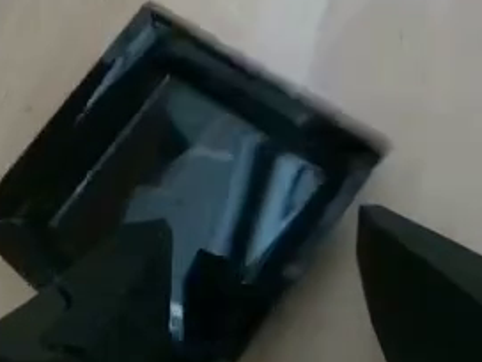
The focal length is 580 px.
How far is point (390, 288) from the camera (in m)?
0.090
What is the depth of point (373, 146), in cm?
11.2
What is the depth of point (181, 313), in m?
0.110
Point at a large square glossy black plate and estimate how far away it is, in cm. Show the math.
Position in the image: (123, 148)
Opposite edges: (62, 107), (285, 288)
Span in pixels = √((285 - 62)² + (288 - 107)²) = 287 px
True span ≈ 6.1 cm
Depth = focal length × true span / span in pixels = 580 × 6.1 / 287 = 12.3 cm
